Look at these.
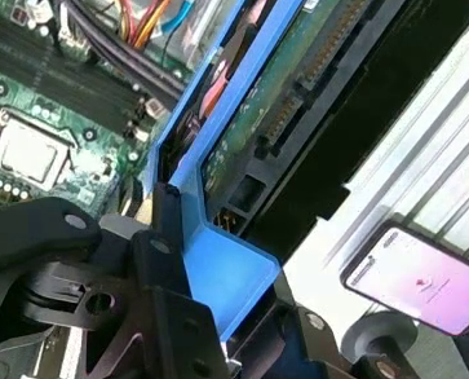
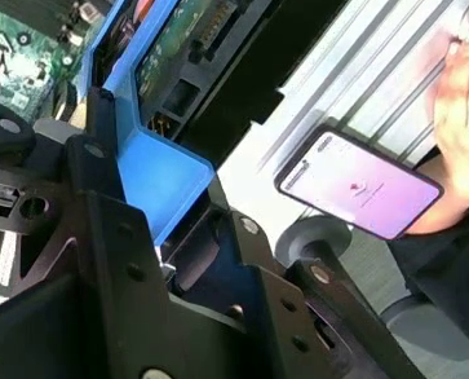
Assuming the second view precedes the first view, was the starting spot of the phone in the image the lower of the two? No.
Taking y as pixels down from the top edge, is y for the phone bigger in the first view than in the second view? Yes.
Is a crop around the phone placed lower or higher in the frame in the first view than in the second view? Lower.
